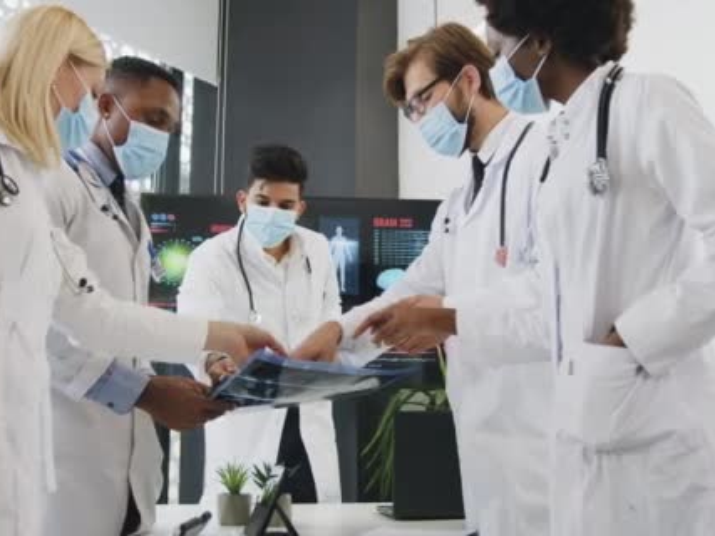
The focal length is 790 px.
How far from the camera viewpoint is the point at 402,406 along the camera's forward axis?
73.1 inches

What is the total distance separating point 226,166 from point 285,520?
344 cm

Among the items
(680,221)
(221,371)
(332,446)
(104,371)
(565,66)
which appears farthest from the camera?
(332,446)

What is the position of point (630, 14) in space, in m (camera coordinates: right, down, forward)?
(0.46, -0.42, 1.31)

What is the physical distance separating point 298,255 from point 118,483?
150 cm

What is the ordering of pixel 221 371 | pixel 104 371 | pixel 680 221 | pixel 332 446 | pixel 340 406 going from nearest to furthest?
pixel 680 221 < pixel 104 371 < pixel 221 371 < pixel 332 446 < pixel 340 406

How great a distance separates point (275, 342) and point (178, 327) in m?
0.23

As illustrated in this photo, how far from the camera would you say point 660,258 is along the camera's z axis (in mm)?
1101

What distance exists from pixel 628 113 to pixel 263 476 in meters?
1.08

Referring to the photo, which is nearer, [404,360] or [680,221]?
[680,221]

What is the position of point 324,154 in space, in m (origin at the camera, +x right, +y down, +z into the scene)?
(-0.19, -0.65, 4.56)

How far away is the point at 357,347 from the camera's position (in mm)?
1861

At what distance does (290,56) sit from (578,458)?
4027mm

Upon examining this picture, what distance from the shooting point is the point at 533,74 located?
1386mm

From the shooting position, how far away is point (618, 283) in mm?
1118

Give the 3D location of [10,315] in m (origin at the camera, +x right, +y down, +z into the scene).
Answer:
(-0.51, 0.07, 1.19)

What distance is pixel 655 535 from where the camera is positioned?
39.4 inches

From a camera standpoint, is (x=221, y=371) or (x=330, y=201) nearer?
(x=221, y=371)

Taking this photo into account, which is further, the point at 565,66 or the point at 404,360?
the point at 404,360

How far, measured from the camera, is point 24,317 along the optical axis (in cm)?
122

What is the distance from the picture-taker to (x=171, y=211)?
11.9 ft

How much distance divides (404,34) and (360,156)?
32.0 inches

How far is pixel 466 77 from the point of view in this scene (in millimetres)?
1952
